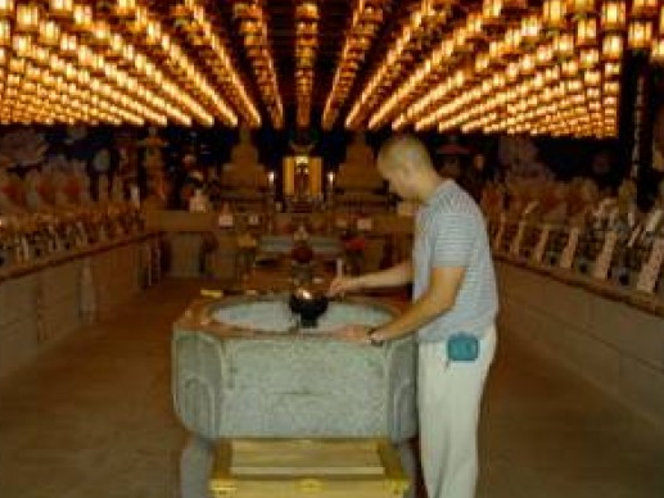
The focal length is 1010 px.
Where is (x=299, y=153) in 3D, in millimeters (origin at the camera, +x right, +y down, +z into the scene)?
(-1008, -3001, 31632)

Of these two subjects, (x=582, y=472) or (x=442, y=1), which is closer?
(x=582, y=472)

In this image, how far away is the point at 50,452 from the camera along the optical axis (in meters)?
4.89

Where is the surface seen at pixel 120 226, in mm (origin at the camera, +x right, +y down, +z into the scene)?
(-2665, -283, 12617)

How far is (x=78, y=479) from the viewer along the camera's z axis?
4420mm

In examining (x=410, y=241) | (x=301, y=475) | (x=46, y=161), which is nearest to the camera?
(x=301, y=475)

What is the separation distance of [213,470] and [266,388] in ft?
1.79

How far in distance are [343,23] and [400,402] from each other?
1327 cm

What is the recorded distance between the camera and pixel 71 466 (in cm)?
463

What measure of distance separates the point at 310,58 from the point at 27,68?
15.0 ft

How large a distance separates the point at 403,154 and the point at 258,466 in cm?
107

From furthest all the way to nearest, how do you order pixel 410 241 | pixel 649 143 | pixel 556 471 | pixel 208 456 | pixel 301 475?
1. pixel 649 143
2. pixel 410 241
3. pixel 556 471
4. pixel 208 456
5. pixel 301 475

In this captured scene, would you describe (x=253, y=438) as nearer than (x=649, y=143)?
Yes

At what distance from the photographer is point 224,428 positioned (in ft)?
10.9

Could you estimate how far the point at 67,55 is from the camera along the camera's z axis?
12.7 m

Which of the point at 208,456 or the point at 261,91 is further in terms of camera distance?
the point at 261,91

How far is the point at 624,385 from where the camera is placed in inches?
248

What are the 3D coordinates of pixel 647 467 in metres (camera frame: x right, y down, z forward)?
(1.49, 1.03, 4.79)

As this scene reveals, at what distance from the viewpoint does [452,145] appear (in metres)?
27.0

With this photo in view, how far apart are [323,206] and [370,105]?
9.87m

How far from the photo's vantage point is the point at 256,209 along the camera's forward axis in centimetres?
1808

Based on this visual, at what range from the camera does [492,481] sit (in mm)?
4477

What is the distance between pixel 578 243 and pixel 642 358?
227cm
